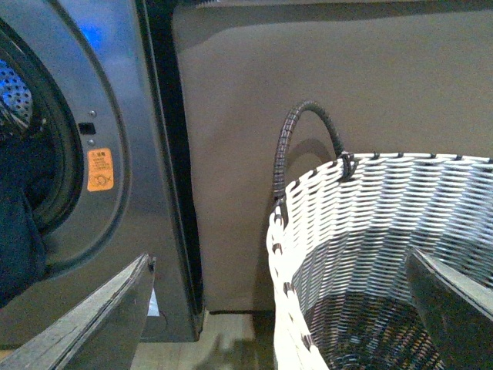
**Along the gripper's forward direction, how far do the fingertips have left to the dark handle at [310, 105]? Answer in a sentence.**
To be level with the dark handle at [310, 105], the gripper must still advance 19.1 cm.

**Along the gripper's forward direction, how far do the fingertips have left to the white woven basket at [347, 225]? Answer in a sentence.**
To be level with the white woven basket at [347, 225], the gripper must still advance 21.2 cm.

**Do I correct left or right to get aligned with the white woven basket at [347, 225]? Answer in a sentence.**
Relative to the gripper, the white woven basket at [347, 225] is on the right.

**How far laterally do the gripper fingers have to travel to be aligned with the dark handle at [310, 105]? Answer in a sentence.**
Laterally, the dark handle at [310, 105] lies away from the gripper tips by 4.7 cm right.

